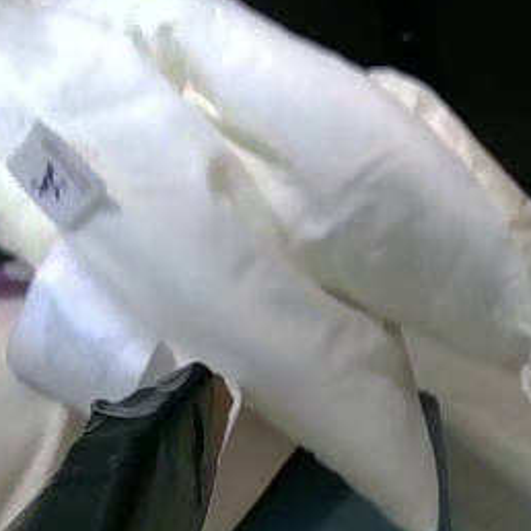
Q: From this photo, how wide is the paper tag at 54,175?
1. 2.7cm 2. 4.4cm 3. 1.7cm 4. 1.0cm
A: 1
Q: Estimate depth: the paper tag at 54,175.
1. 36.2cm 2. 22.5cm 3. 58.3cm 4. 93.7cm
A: 1
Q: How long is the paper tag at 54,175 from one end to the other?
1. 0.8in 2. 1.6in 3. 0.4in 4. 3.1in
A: 2
